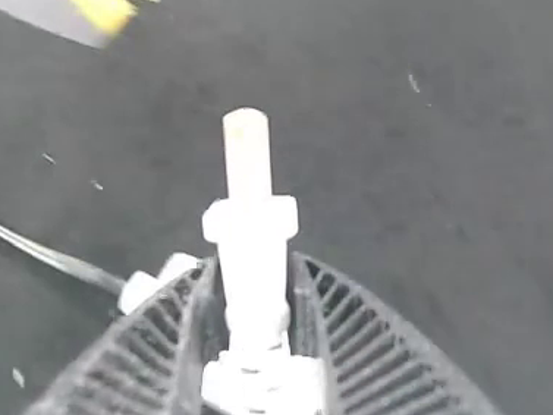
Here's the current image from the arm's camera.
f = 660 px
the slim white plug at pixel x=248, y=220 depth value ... 119 mm
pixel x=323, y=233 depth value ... 199 mm
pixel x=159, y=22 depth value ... 218 mm
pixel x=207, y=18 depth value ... 220 mm
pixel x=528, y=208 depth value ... 208 mm
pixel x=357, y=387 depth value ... 94 mm
